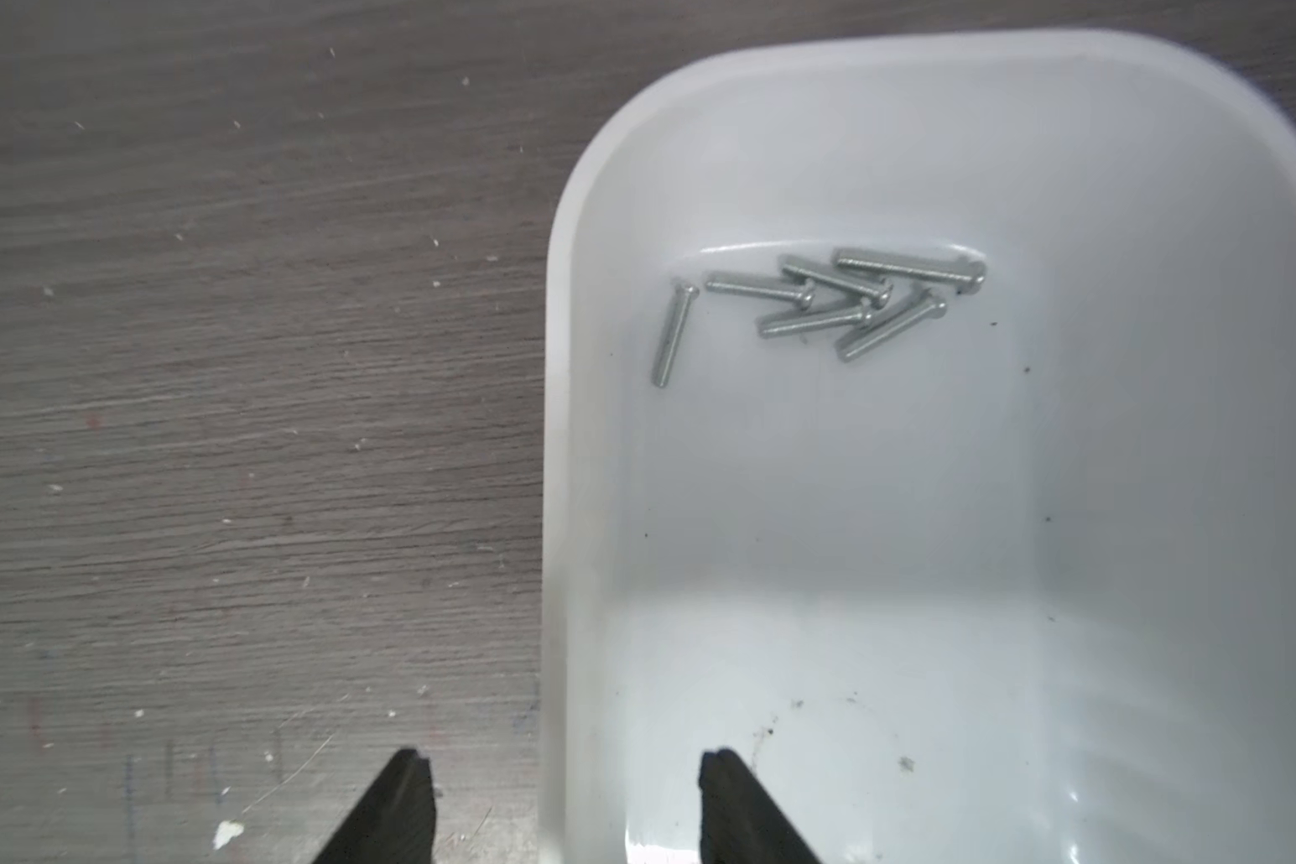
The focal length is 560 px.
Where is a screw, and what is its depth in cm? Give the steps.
Location: (684, 290)
Endpoints: (662, 388), (687, 283)
Apparent size = √((687 - 662)² + (388 - 283)²) = 108 px
Real size ≈ 3.5 cm
Distance = focal length · real size / apparent size = 560 · 3.5 / 108 = 18.1 cm
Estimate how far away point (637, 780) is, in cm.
17.1
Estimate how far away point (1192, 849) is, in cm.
14.4
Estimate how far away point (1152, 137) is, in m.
0.131
